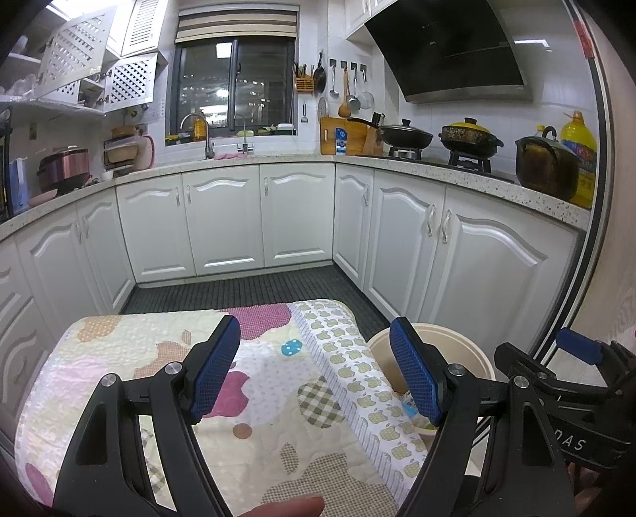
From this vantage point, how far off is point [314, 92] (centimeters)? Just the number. 164.3
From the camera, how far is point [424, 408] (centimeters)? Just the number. 7.0
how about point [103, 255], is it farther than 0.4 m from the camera yes
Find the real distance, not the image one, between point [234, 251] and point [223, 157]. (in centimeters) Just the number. 58.6
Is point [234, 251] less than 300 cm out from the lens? yes
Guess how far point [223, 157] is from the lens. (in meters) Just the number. 1.251
